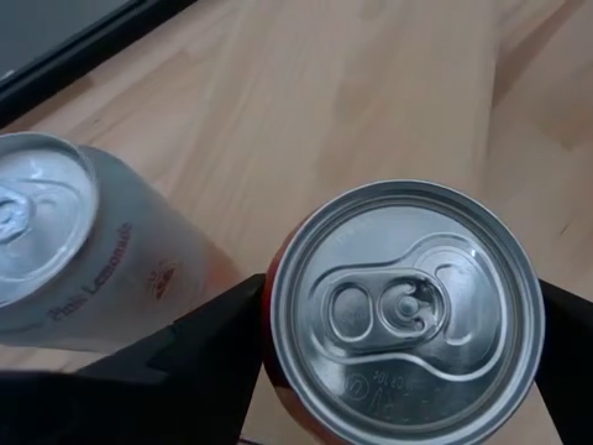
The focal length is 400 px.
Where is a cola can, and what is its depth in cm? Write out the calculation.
Location: (404, 320)
Edges: (264, 312), (542, 312)
Apparent size = 542 − 264 = 278 px
Real size ≈ 5.6 cm
Distance from the camera = focal length × real size / apparent size = 400 × 5.6 / 278 = 8.1 cm
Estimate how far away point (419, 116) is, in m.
0.263
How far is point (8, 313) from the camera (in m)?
0.104
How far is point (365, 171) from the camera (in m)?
0.249
